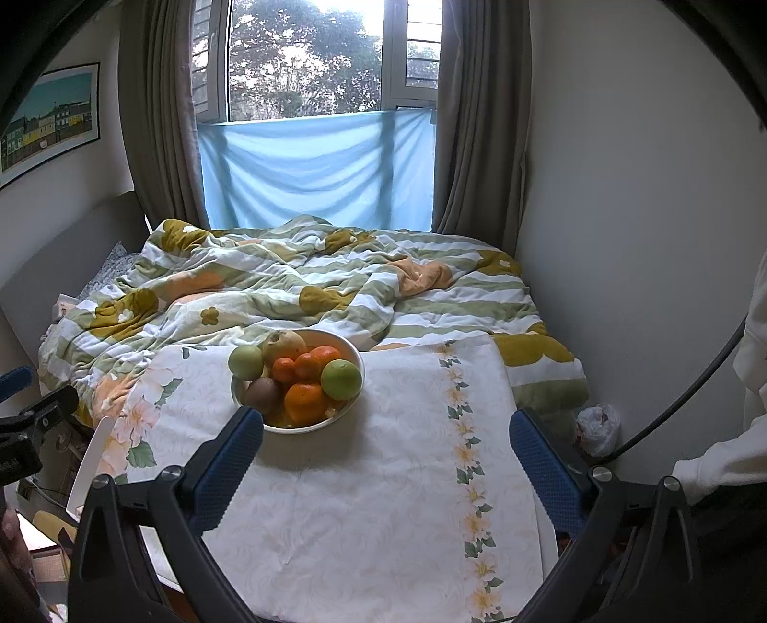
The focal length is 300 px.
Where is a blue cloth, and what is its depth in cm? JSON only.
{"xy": [355, 169], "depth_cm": 139.9}
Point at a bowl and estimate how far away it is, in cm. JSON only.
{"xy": [315, 338], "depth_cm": 48.9}
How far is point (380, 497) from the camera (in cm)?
31.1
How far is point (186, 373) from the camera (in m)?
0.438
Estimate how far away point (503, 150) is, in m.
1.146
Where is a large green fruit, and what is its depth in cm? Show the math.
Location: (342, 377)
Endpoints: (320, 380), (361, 380)
Span in the image = 361 - 320 = 41 px
Real span ≈ 5.2 cm
Distance = focal length · real span / span in the image = 300 · 5.2 / 41 = 38.0 cm
